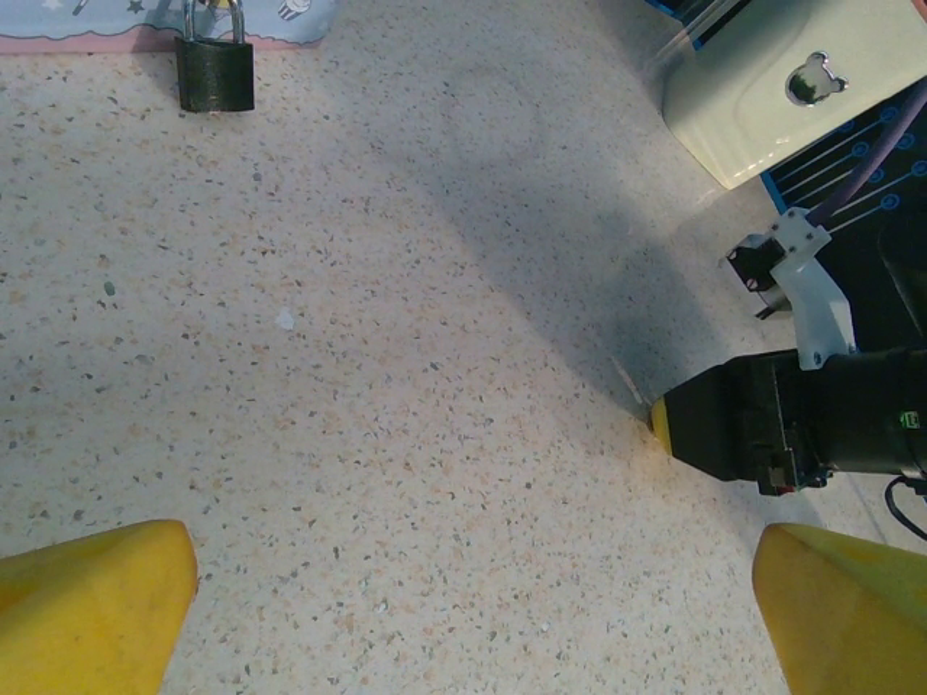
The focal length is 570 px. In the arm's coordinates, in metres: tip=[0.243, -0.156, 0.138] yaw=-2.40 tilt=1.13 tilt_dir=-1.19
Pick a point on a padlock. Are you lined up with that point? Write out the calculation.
Padlock: at (215, 70)
Where the gripper would land if lowered straight down: (238, 610)
Offset right in the image ~ -0.061 m
Offset up in the image ~ 0.203 m
Image right, in the arm's axes = (cos(yaw), sin(yaw)) = (cos(-2.40), sin(-2.40)) = (-0.737, -0.675)
Image up, in the arm's axes = (-sin(yaw), cos(yaw)) = (0.675, -0.737)
Move = offset right * image right + offset up * image up = -0.061 * (-0.737, -0.675) + 0.203 * (0.675, -0.737) = (0.182, -0.108) m
New position = tip + move = (0.243, -0.156) + (0.182, -0.108) = (0.425, -0.264) m
Length of the move = sqrt(0.182**2 + (-0.108)**2) = 0.212 m
Lined up (within 0.02 m)? 0.212 >= 0.02, so no
